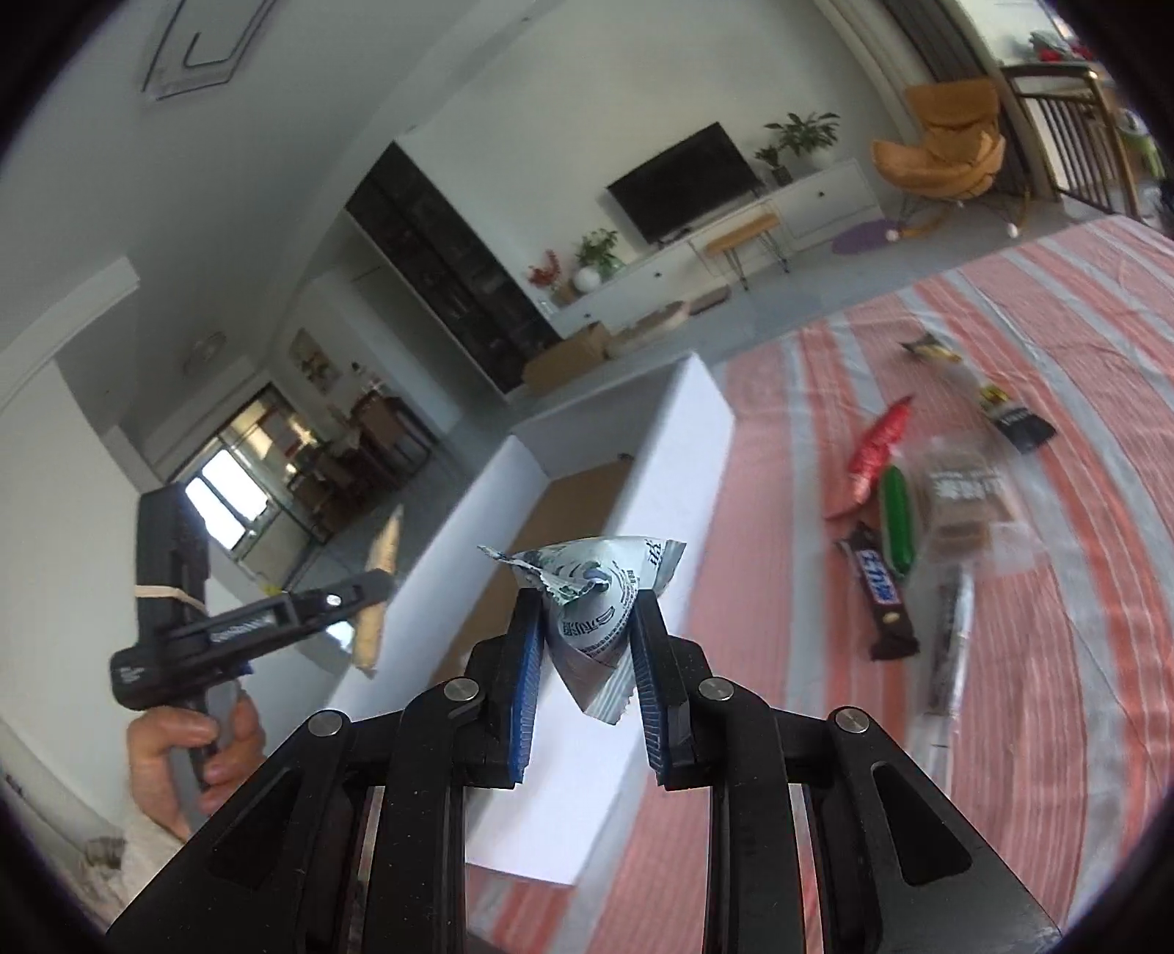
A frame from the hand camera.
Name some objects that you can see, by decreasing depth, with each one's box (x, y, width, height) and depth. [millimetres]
green potted plant: [572, 229, 50, 65]; 2826 mm
black television: [608, 123, 153, 121]; 2198 mm
wooden stool: [705, 212, 85, 78]; 2176 mm
green potted plant: [754, 143, 39, 44]; 1965 mm
green potted plant: [766, 112, 73, 57]; 1753 mm
white cardboard box: [331, 355, 403, 530]; 394 mm
red snack packet: [825, 395, 88, 125]; 297 mm
green snack package: [879, 465, 36, 113]; 254 mm
dark chocolate bar wrapper: [840, 522, 79, 138]; 198 mm

